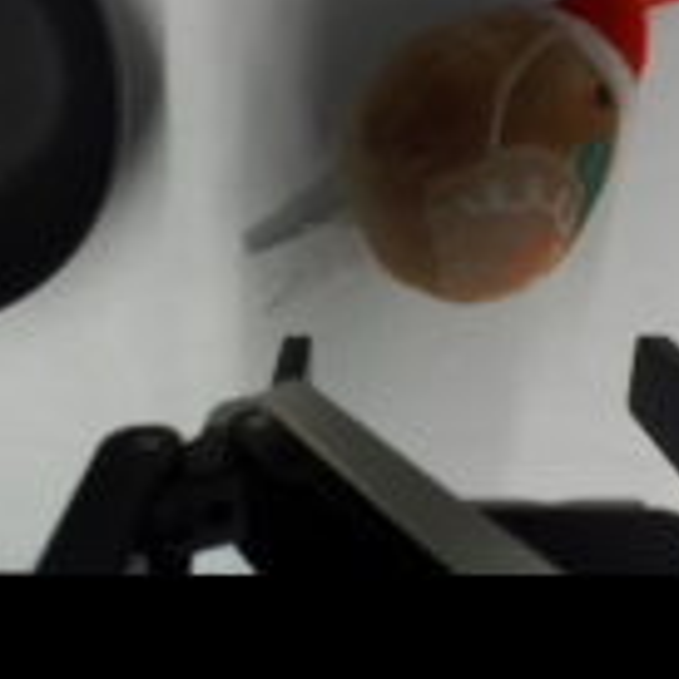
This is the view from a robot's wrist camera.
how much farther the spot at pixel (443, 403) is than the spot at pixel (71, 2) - 9.2 cm
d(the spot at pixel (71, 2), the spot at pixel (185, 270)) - 11.7 cm
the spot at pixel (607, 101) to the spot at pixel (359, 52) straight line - 10.2 cm
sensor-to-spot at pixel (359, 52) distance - 23.5 cm
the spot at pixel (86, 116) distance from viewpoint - 23.9 cm
